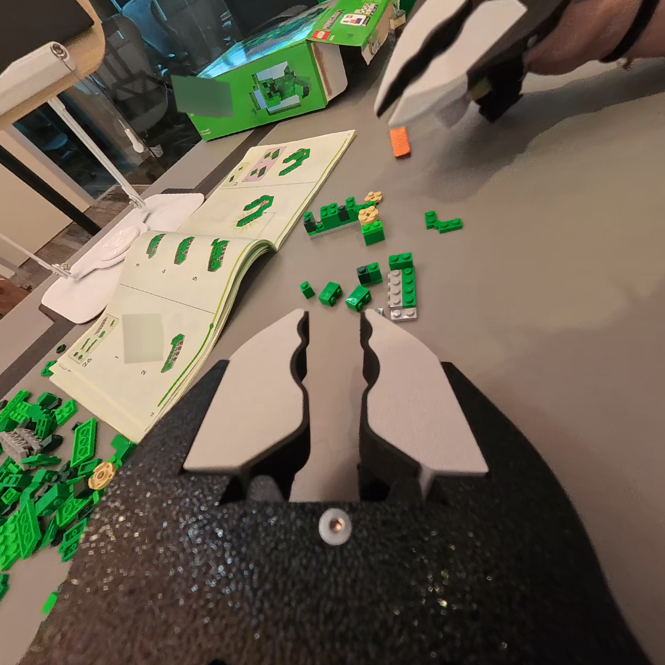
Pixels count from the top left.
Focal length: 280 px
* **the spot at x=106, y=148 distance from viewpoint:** 120.8 inches.
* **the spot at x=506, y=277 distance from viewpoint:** 6.8 inches.
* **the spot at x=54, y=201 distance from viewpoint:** 43.7 inches.
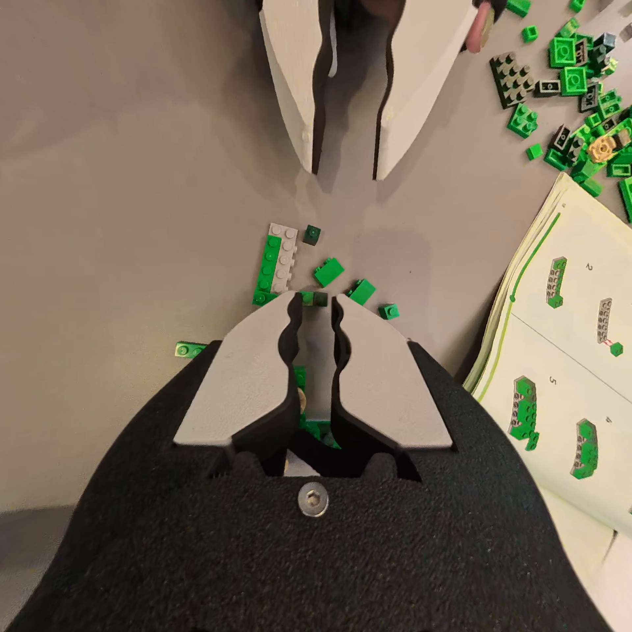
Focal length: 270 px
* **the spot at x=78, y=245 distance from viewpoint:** 5.5 inches.
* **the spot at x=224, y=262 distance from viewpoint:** 6.0 inches.
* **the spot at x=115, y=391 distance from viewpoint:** 5.7 inches.
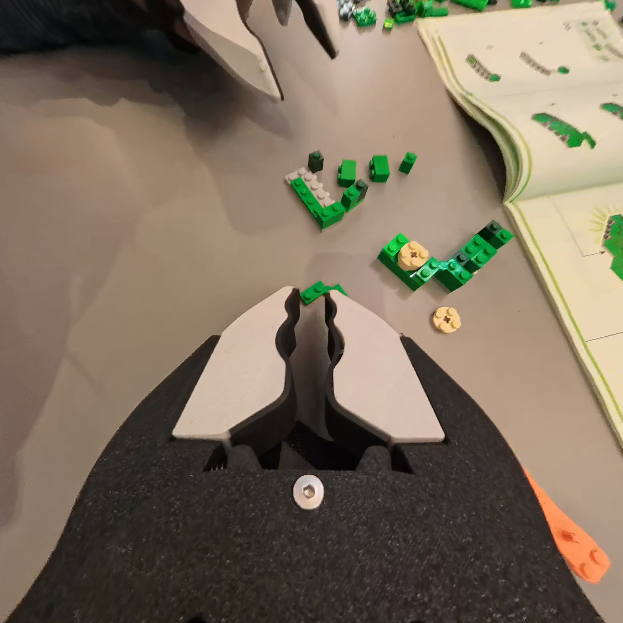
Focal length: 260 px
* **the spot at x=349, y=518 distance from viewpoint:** 1.8 inches.
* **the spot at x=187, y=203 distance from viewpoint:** 6.8 inches.
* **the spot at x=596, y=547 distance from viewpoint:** 4.8 inches.
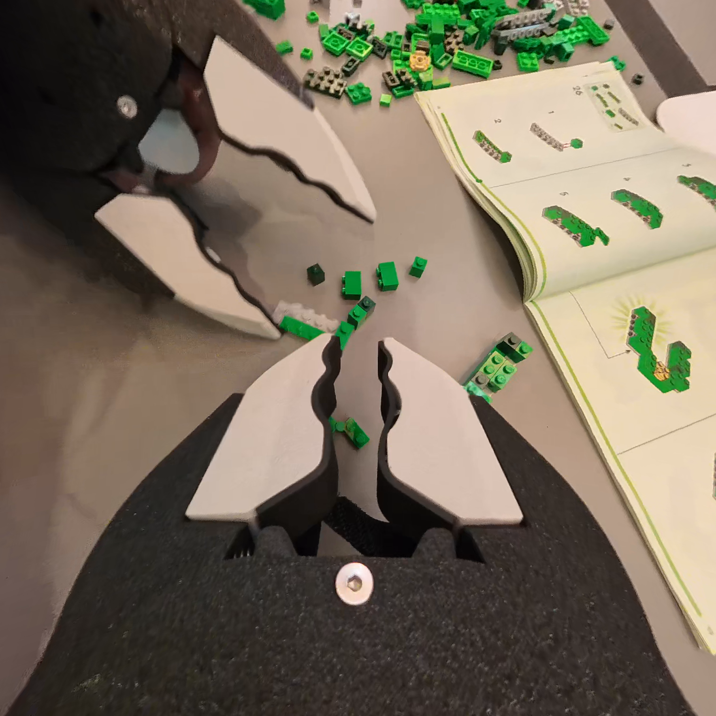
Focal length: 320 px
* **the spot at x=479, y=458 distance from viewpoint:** 2.9 inches.
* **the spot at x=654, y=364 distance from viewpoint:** 7.9 inches.
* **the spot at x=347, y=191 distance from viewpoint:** 6.1 inches.
